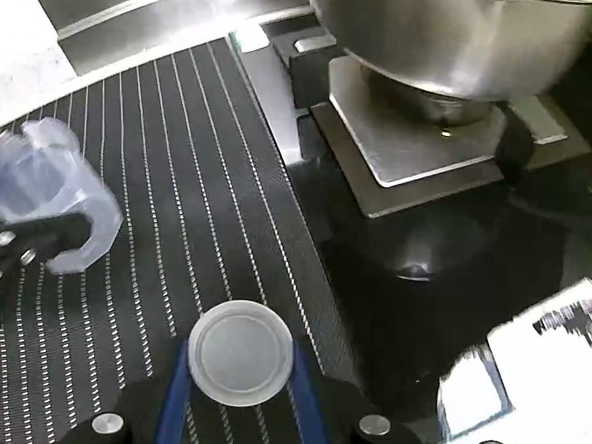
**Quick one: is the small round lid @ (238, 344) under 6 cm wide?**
Yes

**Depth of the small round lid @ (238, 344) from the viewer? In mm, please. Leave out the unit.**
122

